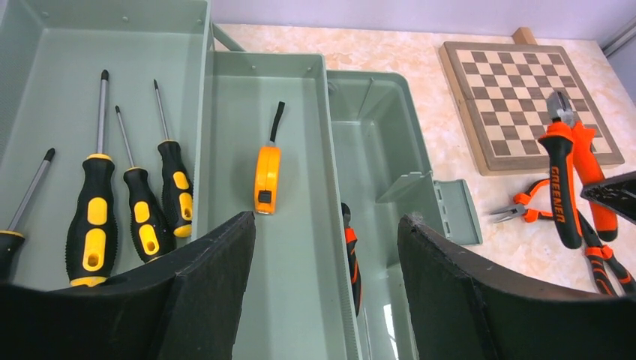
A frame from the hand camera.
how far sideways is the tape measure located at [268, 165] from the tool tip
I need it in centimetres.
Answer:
5.2 cm left.
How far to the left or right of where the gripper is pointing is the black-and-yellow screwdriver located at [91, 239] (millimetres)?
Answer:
159 mm left.
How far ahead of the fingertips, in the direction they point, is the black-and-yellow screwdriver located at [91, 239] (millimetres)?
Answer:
29 mm.
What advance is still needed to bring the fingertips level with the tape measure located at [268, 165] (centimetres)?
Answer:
12.6 cm.
